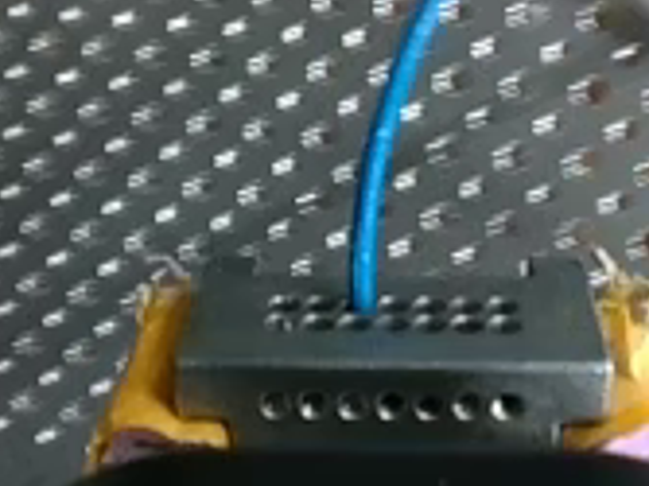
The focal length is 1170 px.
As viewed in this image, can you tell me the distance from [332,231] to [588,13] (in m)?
0.10

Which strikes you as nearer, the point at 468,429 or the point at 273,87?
the point at 468,429

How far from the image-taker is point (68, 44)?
394 mm

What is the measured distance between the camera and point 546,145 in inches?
13.20

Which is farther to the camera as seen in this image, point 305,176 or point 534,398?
point 305,176

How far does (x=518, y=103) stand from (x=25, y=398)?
7.79 inches

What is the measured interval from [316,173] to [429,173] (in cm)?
3.7

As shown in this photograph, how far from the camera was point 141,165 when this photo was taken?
0.38m

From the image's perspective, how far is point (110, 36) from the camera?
388 millimetres

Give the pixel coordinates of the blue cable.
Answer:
(394, 106)

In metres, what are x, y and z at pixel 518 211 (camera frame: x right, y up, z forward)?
(0.057, 0.009, 0.338)

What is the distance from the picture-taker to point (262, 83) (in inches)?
14.64

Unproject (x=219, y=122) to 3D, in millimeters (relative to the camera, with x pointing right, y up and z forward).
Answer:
(-33, 38, 375)

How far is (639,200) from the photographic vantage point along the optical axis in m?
0.32

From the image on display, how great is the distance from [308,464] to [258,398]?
0.03 metres

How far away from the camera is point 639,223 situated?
1.056ft

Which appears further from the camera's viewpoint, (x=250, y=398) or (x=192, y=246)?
(x=192, y=246)

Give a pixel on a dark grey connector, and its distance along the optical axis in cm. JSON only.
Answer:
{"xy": [390, 351], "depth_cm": 11.3}

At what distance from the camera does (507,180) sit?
1.113ft
